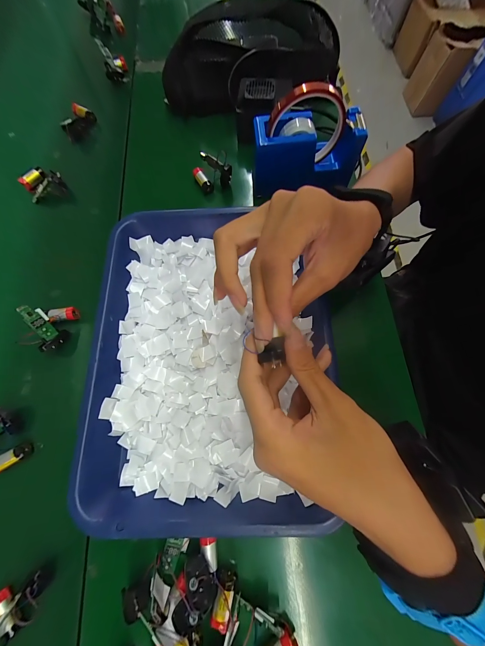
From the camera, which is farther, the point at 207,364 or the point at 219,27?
the point at 219,27

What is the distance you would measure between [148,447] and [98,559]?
0.361 ft

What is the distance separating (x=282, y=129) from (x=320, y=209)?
216 mm

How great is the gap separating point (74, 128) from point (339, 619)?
683 millimetres

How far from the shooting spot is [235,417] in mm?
244

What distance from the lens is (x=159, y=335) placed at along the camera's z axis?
27.5cm

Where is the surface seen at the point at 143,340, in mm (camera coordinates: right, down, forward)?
(-113, 20, 277)

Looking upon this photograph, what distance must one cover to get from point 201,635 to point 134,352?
255 millimetres

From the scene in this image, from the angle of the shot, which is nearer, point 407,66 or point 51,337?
point 51,337

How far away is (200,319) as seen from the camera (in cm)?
27.6

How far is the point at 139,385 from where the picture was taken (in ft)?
0.854

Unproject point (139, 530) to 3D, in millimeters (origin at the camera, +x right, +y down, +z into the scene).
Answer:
(-87, 175, 205)

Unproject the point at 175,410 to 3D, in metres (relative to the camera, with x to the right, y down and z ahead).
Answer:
(-0.069, 0.090, 0.250)

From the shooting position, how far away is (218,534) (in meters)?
0.202

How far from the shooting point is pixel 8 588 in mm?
219

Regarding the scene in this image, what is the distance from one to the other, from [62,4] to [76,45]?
9.1 cm

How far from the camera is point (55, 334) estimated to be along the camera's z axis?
27.8cm

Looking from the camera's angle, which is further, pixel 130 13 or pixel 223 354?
pixel 130 13

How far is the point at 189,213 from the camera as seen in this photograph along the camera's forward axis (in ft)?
0.997

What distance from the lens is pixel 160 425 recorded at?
245 millimetres

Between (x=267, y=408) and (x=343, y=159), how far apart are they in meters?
0.322

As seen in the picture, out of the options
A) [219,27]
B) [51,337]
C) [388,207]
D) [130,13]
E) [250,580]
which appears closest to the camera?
[388,207]

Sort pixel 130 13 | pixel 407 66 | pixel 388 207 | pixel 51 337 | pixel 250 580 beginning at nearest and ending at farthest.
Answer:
1. pixel 388 207
2. pixel 250 580
3. pixel 51 337
4. pixel 130 13
5. pixel 407 66
